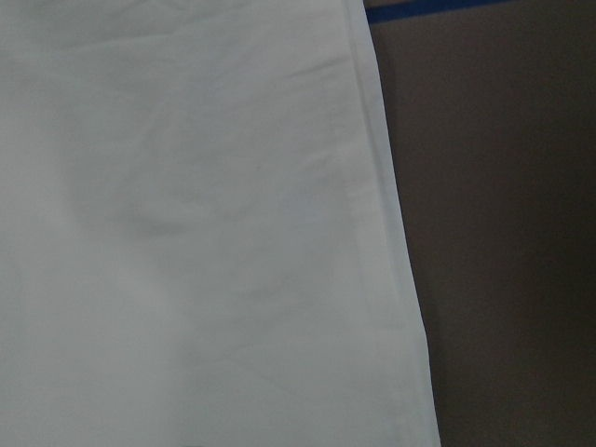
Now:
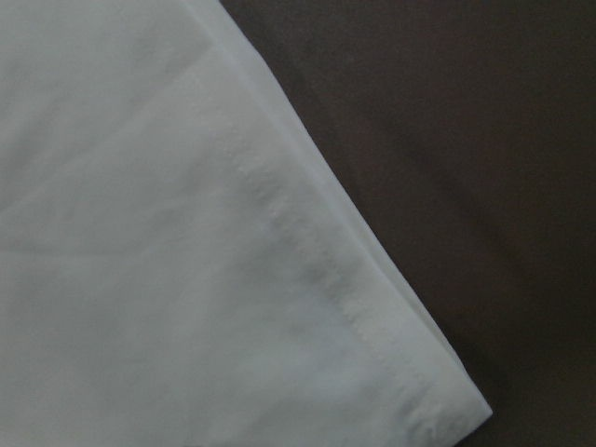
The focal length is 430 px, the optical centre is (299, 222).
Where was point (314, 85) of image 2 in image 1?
[448, 360]
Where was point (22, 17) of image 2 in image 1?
[303, 256]
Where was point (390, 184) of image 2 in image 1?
[465, 431]
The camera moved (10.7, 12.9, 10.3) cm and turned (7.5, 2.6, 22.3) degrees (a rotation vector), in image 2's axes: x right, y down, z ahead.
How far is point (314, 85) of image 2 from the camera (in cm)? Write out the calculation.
In image 1: (448, 360)
Lens distortion: small
With the camera's turn undone = (448, 360) rotated by (-7.5, -2.6, -22.3) degrees = (486, 354)
Shift in y = 354 - 85 = 269 px
Pixels from centre = 354 - 222 = 132 px
Depth = (focal length * move down - pixels from centre * move ahead) / shift = (430 * 12.9 - 132 * 10.3) / 269 = (5547 - 1359.6) / 269 = 4187.4 / 269 = 15.6 cm
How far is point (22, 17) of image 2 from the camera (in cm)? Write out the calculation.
In image 1: (303, 256)
Lens distortion: small
With the camera's turn undone = (303, 256) rotated by (-7.5, -2.6, -22.3) degrees = (308, 312)
Shift in y = 312 - 17 = 295 px
Pixels from centre = 312 - 222 = 90 px
Depth = (focal length * move down - pixels from centre * move ahead) / shift = (430 * 12.9 - 90 * 10.3) / 295 = (5547 - 927) / 295 = 4620 / 295 = 15.7 cm
